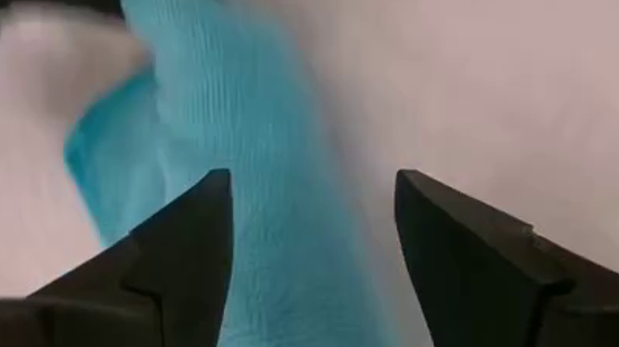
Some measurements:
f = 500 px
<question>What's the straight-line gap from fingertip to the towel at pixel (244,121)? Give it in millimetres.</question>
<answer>67 millimeters</answer>
